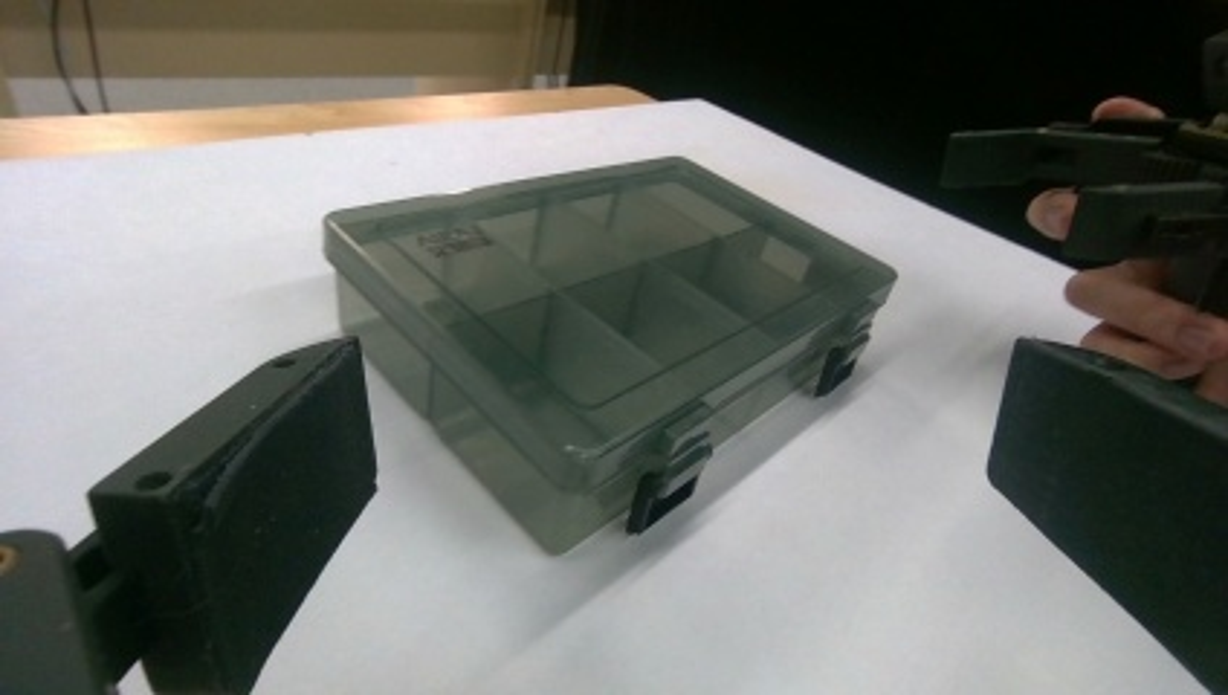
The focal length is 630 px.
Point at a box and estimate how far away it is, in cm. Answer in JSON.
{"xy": [589, 311], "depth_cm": 20.7}
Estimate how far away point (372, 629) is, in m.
0.152
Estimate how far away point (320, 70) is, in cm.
145.0
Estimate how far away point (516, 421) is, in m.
0.161
